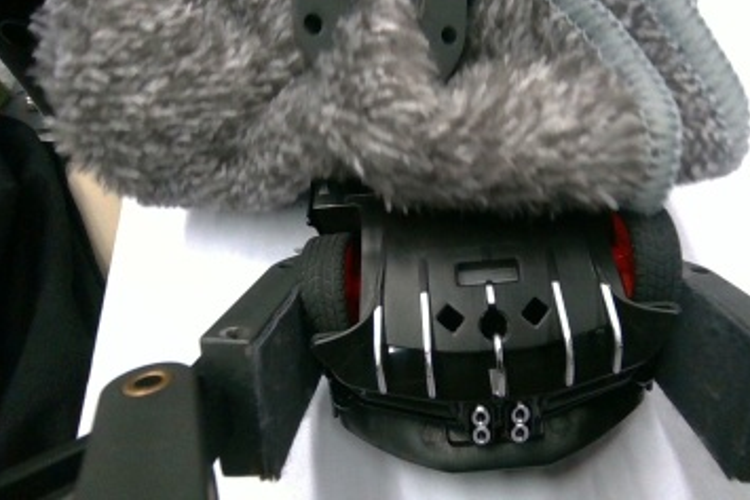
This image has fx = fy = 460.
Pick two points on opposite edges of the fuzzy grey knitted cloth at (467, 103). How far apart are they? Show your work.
True size ≈ 12.9 cm
Edge pixels: (51, 103), (744, 103)
Apparent size = 744 − 51 = 693 px
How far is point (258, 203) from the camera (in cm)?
9.8
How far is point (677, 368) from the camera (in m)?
0.079
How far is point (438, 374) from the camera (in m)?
0.072
